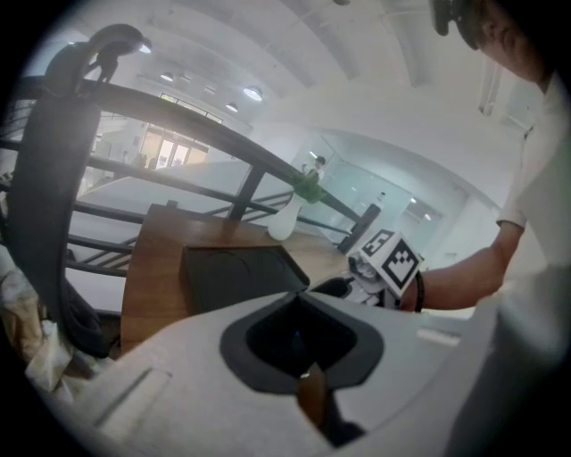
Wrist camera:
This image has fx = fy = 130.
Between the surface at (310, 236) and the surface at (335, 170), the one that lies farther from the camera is the surface at (335, 170).
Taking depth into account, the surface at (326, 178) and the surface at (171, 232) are 15.6 feet apart.
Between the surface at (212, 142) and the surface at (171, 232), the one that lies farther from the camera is the surface at (212, 142).
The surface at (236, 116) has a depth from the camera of 15.9 feet.
